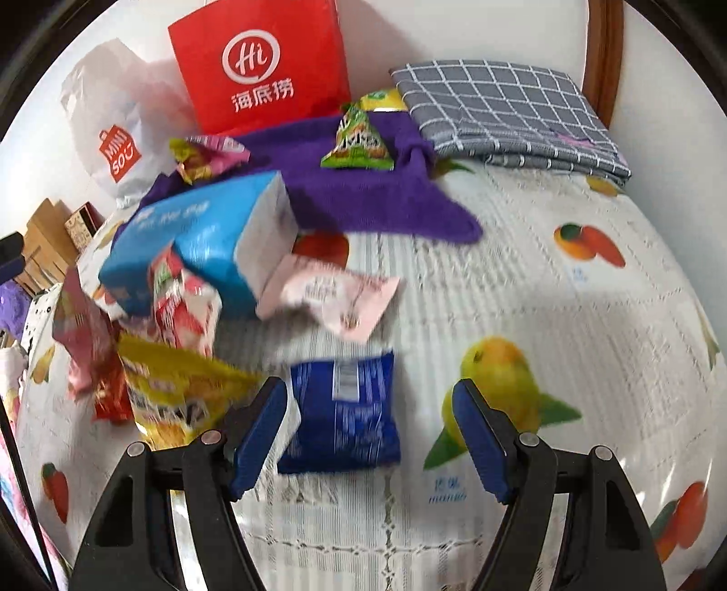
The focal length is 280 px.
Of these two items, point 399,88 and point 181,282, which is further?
point 399,88

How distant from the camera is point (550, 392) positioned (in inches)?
4.73

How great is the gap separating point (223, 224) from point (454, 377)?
0.148 meters

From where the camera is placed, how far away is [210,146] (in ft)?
0.833

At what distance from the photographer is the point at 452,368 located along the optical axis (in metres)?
0.137

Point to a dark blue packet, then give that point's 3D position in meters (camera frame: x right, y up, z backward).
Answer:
[350, 409], at (-0.008, -0.042, -0.111)

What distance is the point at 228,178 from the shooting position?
0.966 feet

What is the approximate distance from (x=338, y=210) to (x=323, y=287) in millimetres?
74

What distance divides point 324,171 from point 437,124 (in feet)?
0.441

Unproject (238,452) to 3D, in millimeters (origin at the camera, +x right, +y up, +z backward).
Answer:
(-37, -40, -66)

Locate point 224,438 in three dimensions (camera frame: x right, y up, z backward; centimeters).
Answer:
(-4.3, -3.8, -6.9)

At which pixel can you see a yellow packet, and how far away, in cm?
(176, 390), 9.5 cm

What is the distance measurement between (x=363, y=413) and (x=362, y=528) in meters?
0.054

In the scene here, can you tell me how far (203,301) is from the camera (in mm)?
119

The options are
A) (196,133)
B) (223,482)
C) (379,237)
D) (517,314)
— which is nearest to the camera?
(223,482)

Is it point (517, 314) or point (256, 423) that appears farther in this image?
point (517, 314)

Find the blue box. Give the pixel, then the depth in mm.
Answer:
(200, 240), 131 mm

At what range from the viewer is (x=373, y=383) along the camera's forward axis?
0.406ft

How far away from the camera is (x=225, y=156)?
0.268m

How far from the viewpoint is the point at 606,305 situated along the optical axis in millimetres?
144
